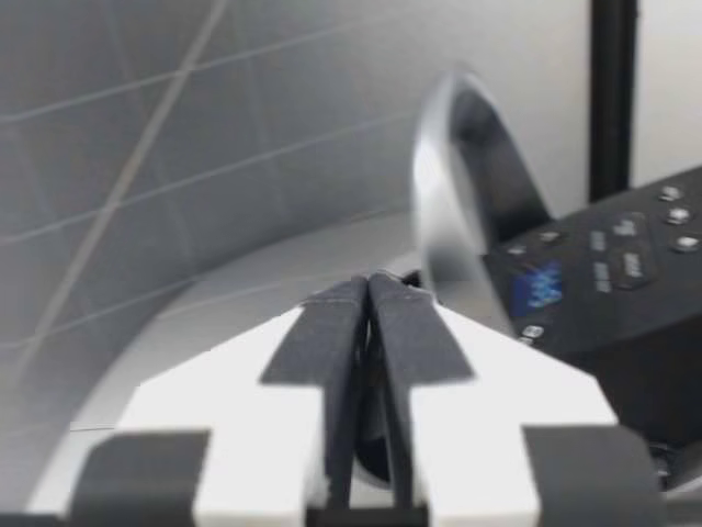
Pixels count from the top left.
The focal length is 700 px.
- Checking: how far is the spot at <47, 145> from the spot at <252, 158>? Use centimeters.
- about 8.8cm
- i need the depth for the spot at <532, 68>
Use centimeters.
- about 37.4cm
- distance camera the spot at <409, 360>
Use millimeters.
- about 77mm
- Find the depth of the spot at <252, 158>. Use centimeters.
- about 33.2cm
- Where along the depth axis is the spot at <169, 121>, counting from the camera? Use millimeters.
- about 309mm
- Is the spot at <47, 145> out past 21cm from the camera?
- yes
